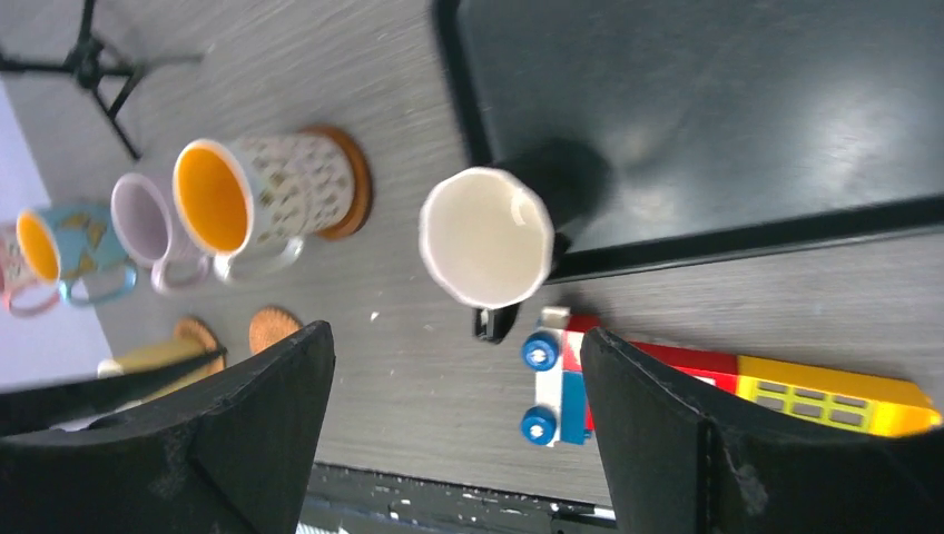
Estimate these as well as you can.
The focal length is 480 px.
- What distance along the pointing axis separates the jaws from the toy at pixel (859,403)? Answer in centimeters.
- 4.3 cm along the approach axis.
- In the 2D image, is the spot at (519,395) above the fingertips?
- No.
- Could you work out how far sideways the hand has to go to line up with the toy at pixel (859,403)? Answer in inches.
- 9.6 in right, more or less.
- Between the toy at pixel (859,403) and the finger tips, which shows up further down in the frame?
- In the frame, the toy at pixel (859,403) appears further down.
